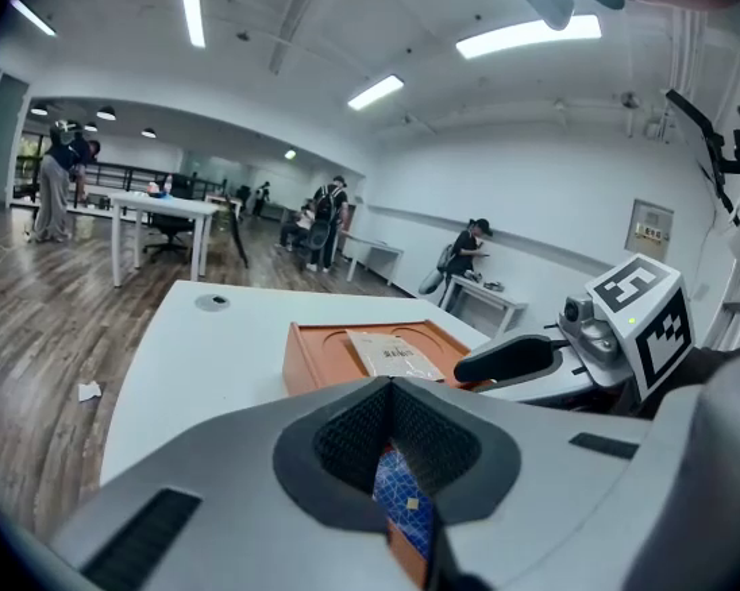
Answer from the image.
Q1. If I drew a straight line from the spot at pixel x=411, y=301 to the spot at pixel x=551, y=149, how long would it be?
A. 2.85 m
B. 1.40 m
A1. A

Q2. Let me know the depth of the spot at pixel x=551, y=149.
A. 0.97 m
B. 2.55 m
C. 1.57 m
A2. C

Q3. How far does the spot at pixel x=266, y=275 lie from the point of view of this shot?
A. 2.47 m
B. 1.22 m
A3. A

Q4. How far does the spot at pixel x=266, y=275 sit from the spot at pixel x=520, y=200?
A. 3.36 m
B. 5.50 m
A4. A

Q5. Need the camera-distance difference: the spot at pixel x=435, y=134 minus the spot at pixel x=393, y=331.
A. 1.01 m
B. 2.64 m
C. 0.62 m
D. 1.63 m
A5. B

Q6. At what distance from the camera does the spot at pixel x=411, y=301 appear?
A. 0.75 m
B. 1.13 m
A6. A

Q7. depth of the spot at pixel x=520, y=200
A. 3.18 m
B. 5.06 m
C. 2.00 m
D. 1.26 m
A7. C

